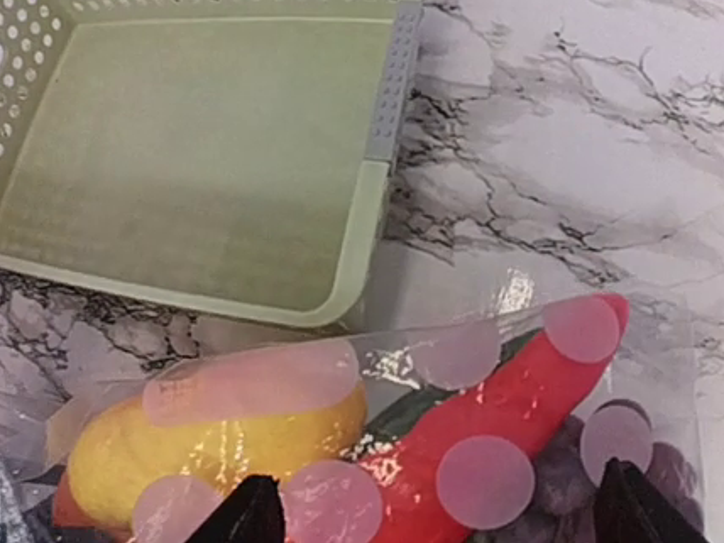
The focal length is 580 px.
fingertips to the yellow fruit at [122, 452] (metres): 0.109
